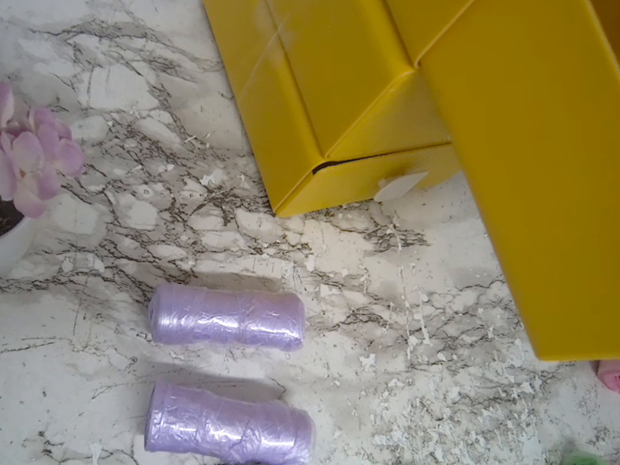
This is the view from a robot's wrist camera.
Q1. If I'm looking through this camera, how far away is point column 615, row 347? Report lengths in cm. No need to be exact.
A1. Its depth is about 17 cm.

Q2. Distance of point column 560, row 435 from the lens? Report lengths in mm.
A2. 385 mm or so.

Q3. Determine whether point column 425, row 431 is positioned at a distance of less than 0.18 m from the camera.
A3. No

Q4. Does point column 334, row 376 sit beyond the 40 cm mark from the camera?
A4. No

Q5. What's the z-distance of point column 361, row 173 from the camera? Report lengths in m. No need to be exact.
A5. Depth: 0.30 m.

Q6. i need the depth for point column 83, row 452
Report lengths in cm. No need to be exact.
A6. Point column 83, row 452 sits about 20 cm away.

